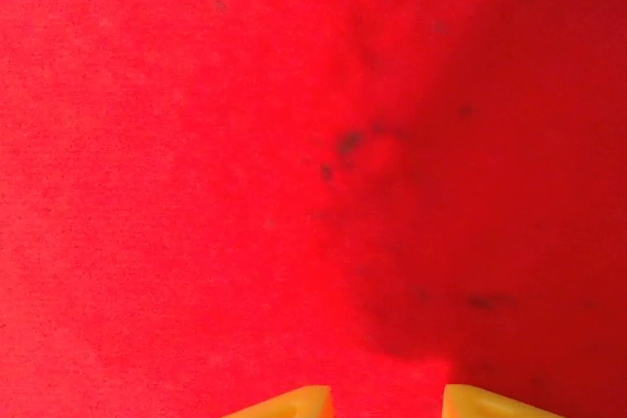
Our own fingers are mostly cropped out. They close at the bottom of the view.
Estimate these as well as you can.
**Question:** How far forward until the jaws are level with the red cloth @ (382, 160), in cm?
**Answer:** 1.8 cm

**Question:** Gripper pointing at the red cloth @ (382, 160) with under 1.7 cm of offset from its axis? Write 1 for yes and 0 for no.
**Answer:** 0

